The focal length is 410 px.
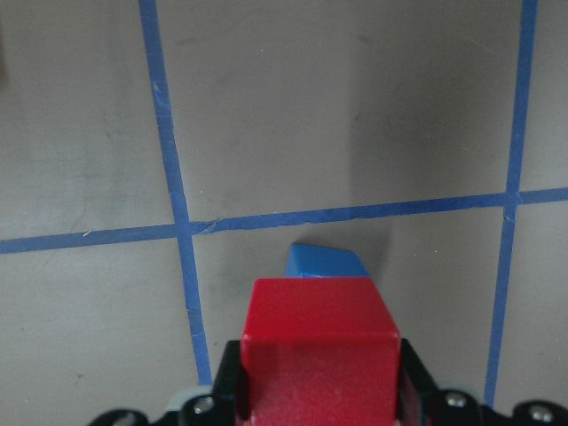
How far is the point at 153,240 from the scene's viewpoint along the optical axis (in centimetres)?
28.6

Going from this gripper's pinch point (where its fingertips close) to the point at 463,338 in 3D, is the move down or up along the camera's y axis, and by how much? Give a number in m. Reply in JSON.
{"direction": "down", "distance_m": 0.044}

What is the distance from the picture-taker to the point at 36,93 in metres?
0.252

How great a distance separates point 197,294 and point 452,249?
19.1cm

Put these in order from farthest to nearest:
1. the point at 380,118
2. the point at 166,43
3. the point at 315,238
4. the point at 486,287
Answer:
the point at 486,287
the point at 315,238
the point at 380,118
the point at 166,43

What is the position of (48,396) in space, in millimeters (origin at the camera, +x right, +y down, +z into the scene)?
(-183, 141, 317)

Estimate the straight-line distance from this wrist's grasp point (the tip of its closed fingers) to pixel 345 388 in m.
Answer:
0.031

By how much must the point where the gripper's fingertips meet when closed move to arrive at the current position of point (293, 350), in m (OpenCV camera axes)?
(-0.009, -0.015, -0.032)

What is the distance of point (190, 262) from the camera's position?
0.293m

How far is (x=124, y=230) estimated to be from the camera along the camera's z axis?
11.11 inches

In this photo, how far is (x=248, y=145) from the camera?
0.272 meters

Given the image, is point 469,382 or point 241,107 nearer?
point 241,107

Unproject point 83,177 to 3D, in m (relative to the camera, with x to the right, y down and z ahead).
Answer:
(-0.132, -0.024, 0.269)

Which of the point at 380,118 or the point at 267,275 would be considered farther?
the point at 267,275

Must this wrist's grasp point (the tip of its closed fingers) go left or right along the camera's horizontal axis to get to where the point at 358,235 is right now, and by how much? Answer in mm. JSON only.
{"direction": "right", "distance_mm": 40}

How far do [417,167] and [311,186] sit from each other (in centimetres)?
7.5

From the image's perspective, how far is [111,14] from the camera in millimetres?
242

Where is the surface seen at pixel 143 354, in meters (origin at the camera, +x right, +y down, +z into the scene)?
(-0.108, 0.107, 0.313)

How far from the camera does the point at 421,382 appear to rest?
0.122m

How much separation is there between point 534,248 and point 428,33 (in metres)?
0.181

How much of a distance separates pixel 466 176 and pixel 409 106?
6.6 centimetres

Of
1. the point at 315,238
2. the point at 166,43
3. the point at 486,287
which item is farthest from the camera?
the point at 486,287

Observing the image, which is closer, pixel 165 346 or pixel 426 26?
pixel 426 26

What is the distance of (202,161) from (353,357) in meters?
0.182

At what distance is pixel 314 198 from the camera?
0.287 m

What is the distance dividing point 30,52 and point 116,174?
8.6cm

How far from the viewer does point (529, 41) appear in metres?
0.268
